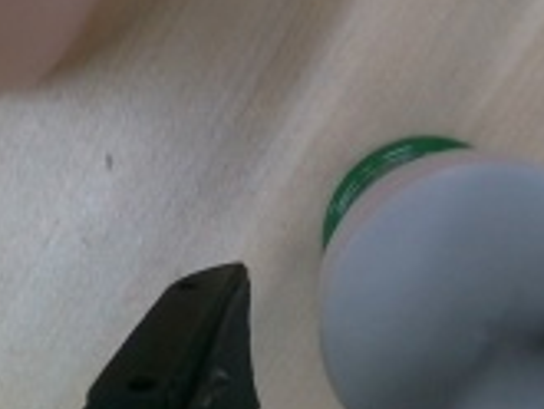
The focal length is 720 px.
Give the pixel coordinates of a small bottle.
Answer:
(479, 311)

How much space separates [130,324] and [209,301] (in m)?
0.057

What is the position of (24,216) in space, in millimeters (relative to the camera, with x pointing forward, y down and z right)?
(140, 3, -45)

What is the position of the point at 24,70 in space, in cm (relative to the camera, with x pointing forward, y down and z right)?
(12.0, -2.1, -3.8)

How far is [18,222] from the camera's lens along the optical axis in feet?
0.461

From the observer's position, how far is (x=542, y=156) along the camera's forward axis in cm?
13.4

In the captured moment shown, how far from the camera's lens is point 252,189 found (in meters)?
0.137

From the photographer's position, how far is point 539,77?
131 mm

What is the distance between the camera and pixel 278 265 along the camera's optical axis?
0.140 metres

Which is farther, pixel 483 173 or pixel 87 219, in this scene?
pixel 87 219

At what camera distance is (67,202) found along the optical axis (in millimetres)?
139

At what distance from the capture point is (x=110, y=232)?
140 mm

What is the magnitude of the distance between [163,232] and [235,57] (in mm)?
35

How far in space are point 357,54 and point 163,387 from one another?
8.0 centimetres

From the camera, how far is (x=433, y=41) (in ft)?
0.431

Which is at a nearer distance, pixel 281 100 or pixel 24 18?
pixel 24 18

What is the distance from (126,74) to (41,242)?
0.117 ft
